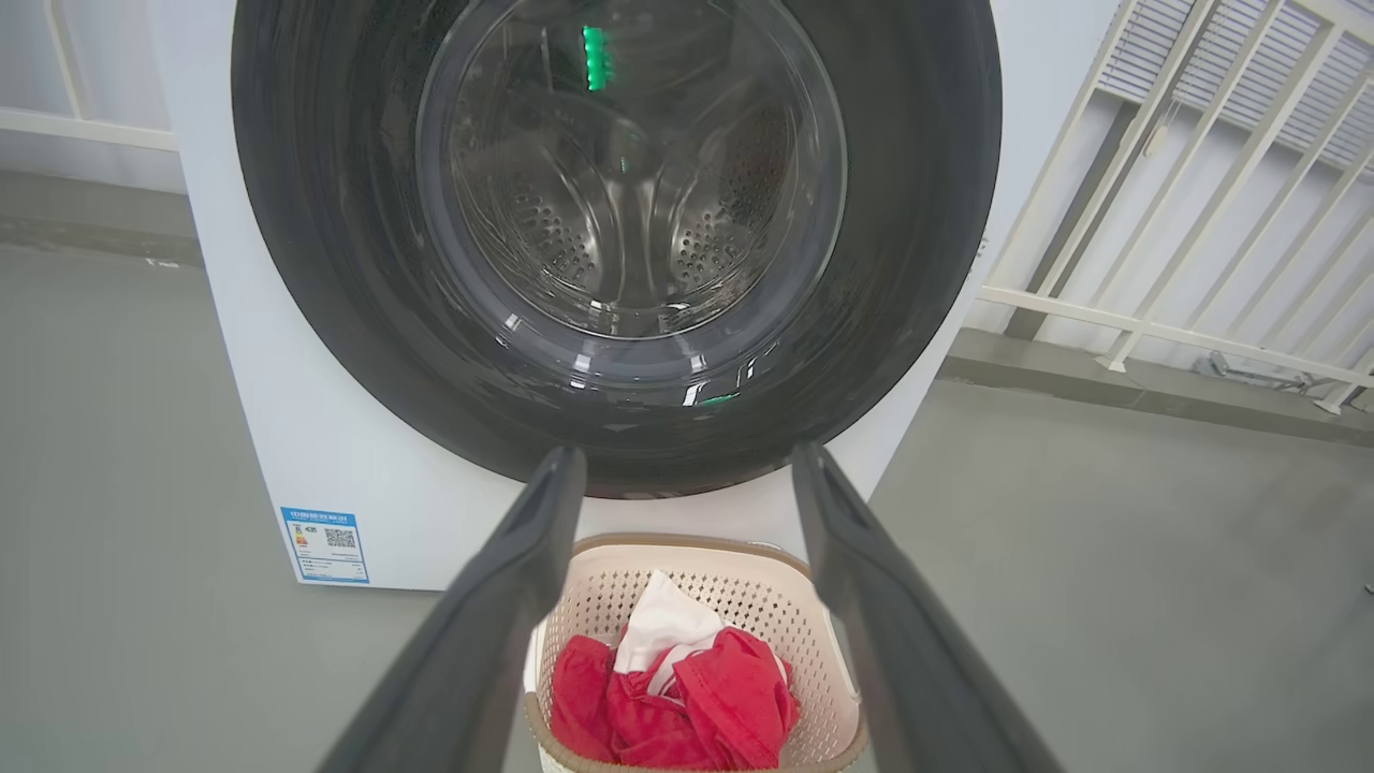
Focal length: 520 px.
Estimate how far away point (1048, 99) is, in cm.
33.7
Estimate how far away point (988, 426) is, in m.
1.308
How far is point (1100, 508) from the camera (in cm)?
113.6
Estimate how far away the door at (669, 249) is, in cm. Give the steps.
Real size ≈ 48.8 cm
Endpoints: (268, 249), (975, 249)
Size in pixels = 975 - 268 = 707 px
Distance from the camera = focal length · real size / size in pixels = 520 · 48.8 / 707 = 35.9 cm
